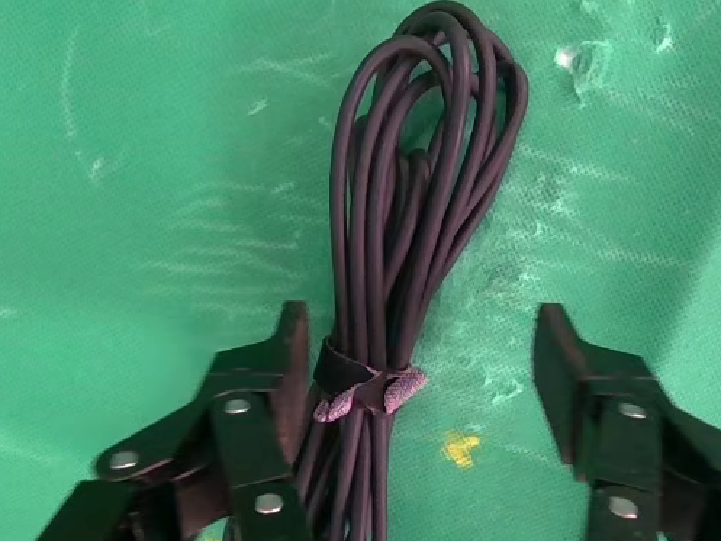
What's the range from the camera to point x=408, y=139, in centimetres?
Around 19.0 cm
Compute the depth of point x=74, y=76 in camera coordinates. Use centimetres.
Around 19.8 cm
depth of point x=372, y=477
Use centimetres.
Around 19.1 cm
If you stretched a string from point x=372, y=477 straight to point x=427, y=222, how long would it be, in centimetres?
Around 8.0 cm
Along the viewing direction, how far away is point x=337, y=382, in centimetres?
Around 18.1 cm
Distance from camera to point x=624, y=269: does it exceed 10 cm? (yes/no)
Yes
